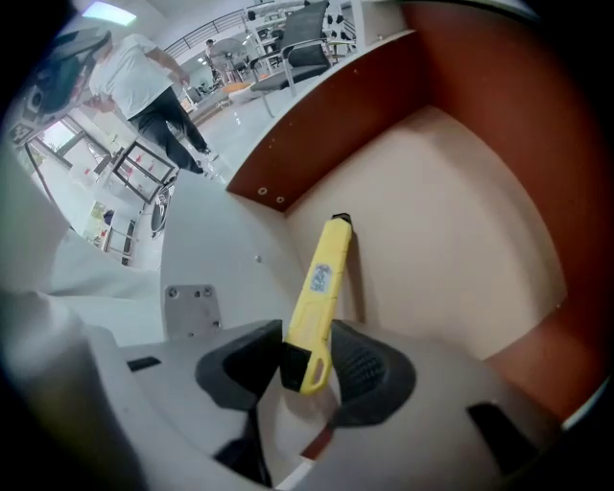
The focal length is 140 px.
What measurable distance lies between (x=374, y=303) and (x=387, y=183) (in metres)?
0.13

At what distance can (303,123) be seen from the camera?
116mm

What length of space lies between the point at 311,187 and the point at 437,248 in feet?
0.56

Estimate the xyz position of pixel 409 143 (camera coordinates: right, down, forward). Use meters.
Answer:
(0.115, -0.120, 0.124)

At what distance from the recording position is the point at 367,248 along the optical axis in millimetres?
145

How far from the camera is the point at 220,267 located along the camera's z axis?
0.11 metres

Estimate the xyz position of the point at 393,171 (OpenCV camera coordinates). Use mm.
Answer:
(94, -84, 134)

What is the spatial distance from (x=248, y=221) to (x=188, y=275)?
9.5 cm

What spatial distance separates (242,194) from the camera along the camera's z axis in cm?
17.1

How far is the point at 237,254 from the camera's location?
5.23 inches

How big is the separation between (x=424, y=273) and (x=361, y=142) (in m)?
0.17

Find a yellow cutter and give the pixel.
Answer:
(325, 273)

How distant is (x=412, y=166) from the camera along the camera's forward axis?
0.402 feet

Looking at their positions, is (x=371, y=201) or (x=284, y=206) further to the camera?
(x=284, y=206)

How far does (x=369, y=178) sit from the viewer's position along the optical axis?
0.492 feet

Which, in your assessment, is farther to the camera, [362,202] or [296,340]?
[362,202]

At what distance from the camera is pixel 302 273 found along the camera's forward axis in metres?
0.19

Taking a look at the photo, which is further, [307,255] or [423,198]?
[307,255]
